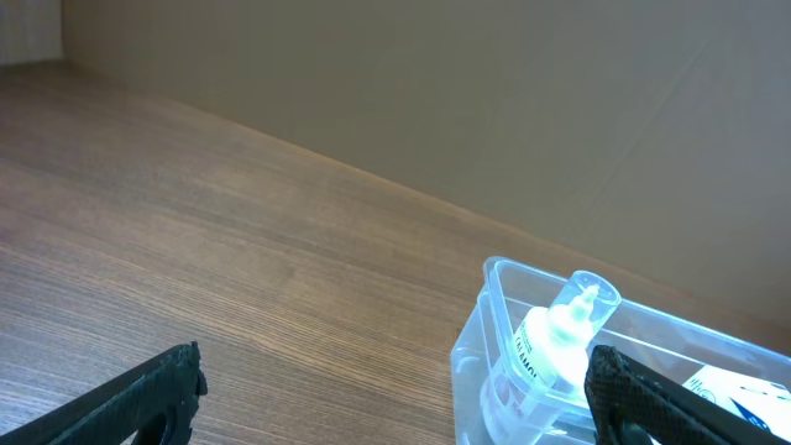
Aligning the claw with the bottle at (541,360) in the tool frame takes 0.088 meters to the right and 0.107 meters down.
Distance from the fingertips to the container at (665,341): 0.333 meters.
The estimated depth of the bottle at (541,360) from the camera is 0.239 meters.
